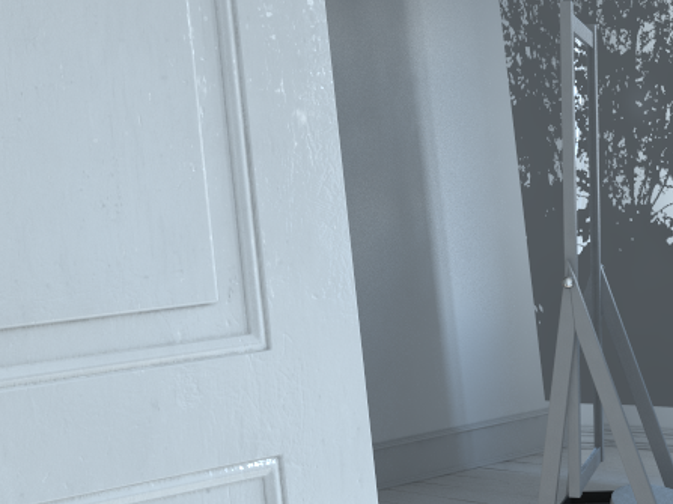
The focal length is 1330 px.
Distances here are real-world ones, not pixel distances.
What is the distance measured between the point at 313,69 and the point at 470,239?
14.3 ft

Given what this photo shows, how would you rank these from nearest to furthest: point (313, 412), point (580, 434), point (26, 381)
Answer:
point (26, 381) < point (313, 412) < point (580, 434)

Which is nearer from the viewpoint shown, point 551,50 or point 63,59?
point 63,59

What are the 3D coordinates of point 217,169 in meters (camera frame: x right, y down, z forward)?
(-0.13, -0.09, 1.42)

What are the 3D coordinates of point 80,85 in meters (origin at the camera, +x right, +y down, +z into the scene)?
(-0.26, -0.17, 1.32)

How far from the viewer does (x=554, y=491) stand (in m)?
3.13

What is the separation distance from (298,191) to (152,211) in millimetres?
186

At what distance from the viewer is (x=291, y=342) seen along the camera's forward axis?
4.77 ft

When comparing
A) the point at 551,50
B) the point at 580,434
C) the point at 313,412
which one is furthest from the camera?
the point at 551,50

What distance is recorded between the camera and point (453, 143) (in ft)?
19.0

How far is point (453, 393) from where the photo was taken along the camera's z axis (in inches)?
225

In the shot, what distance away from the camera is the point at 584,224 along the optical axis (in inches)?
133

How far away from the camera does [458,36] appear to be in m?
5.85

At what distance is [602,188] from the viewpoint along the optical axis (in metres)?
5.23

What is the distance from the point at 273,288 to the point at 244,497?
22 centimetres

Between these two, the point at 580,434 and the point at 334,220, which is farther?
the point at 580,434

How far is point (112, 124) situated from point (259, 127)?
0.59ft

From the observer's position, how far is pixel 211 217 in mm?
1411

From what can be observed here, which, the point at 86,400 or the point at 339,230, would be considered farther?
the point at 339,230

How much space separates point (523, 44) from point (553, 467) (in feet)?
8.93

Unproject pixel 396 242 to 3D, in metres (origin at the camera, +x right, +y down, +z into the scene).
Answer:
(0.25, -0.04, 5.57)

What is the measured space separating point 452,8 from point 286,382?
4592mm

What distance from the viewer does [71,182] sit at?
1306 millimetres
